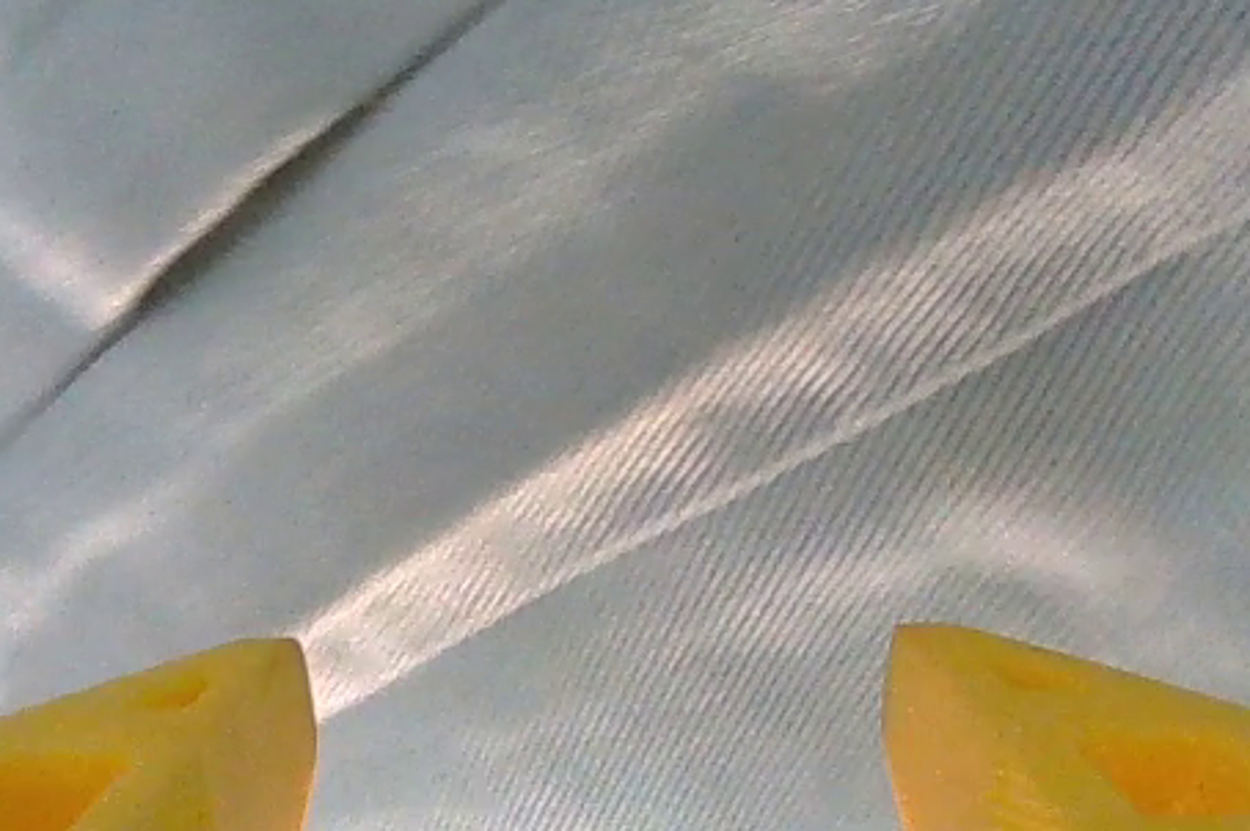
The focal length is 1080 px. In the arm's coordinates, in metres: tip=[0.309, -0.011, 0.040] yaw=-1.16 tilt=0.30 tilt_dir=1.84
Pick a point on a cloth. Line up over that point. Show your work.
Cloth: pixel (587, 166)
Spot straight below the gripper: (667, 512)
Gap right in the picture ≈ -0.008 m
Gap up in the picture ≈ 0.039 m
Picture right, in the arm's axes = (cos(yaw), sin(yaw)) = (cos(-1.16), sin(-1.16)) = (0.399, -0.917)
Picture up, in the arm's axes = (-sin(yaw), cos(yaw)) = (0.917, 0.399)
Move = gap right × picture right + gap up × picture up = -0.008 × (0.399, -0.917) + 0.039 × (0.917, 0.399) = (0.033, 0.023) m
Target = tip + move = (0.309, -0.011) + (0.033, 0.023) = (0.342, 0.012) m
Length of the move = √(0.033² + 0.023²) = 0.040 m
Lined up to begin with (within 0.02 m)? 0.040 ≥ 0.02, so no
